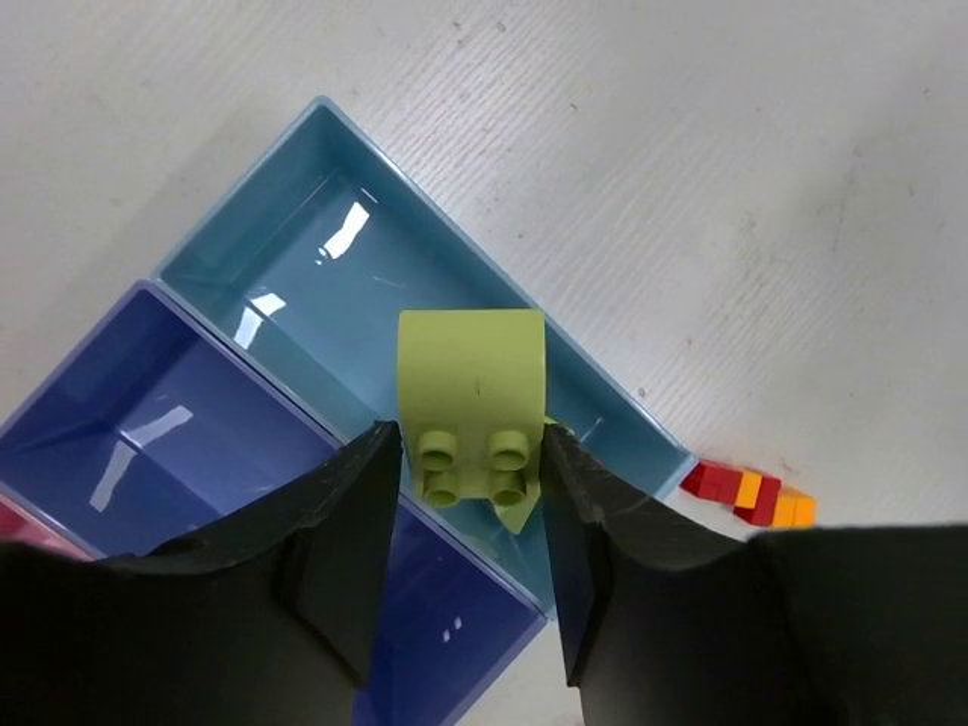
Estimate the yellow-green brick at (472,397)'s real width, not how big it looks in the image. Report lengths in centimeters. 3.1 cm
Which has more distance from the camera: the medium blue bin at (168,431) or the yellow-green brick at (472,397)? the medium blue bin
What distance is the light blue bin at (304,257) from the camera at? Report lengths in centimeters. 24.0 cm
